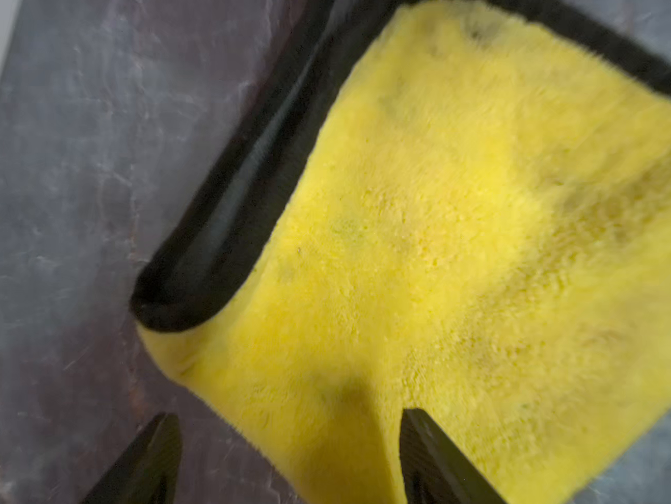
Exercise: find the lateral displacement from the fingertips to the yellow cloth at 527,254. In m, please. 0.074 meters to the right
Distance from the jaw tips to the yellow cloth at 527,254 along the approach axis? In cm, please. 3.1 centimeters
